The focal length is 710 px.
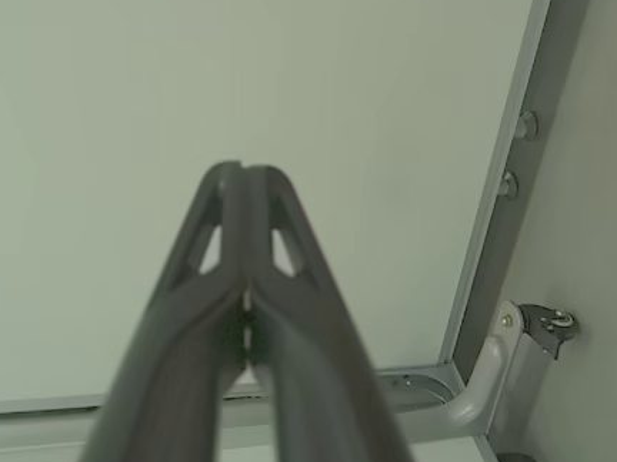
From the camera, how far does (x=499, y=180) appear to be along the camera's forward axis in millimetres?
890

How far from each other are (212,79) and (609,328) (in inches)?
19.63

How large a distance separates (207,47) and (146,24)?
0.221 feet

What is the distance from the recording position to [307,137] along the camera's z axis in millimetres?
795

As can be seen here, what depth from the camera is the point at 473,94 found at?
801 millimetres

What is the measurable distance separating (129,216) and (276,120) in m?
0.21

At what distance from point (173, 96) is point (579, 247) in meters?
0.49

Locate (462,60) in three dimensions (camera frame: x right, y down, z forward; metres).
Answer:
(0.166, -0.185, 0.770)

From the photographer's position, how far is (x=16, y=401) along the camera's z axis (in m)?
0.96

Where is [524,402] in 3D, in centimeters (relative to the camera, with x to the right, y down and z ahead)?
(28.1, 22.2, 101.1)

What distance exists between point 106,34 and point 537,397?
700 mm

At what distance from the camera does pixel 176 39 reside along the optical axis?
0.69 m

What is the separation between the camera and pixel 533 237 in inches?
37.25

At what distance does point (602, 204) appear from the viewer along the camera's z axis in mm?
802

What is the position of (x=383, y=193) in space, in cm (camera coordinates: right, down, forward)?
(8.9, -4.7, 86.9)

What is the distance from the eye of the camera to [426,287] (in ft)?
3.23

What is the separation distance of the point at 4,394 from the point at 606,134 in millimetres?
809

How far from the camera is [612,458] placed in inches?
32.70
